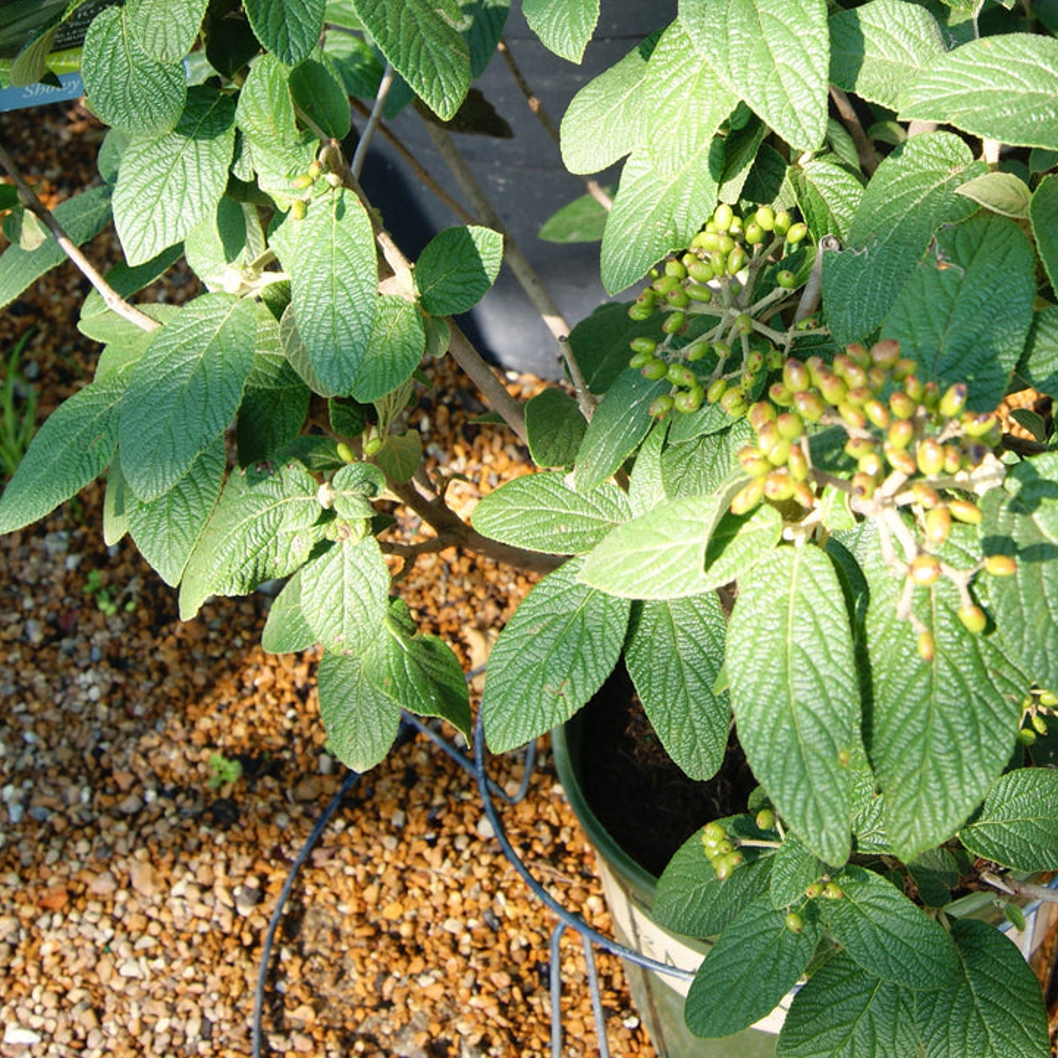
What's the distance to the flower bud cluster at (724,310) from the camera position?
86.8 cm.
